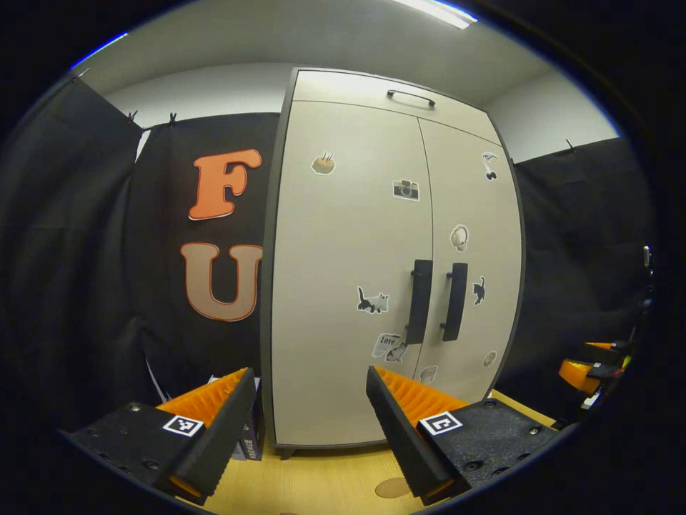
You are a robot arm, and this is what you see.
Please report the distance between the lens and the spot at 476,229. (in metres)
0.384 m
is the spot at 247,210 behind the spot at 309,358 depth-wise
yes
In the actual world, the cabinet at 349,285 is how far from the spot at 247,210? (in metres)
0.562 m
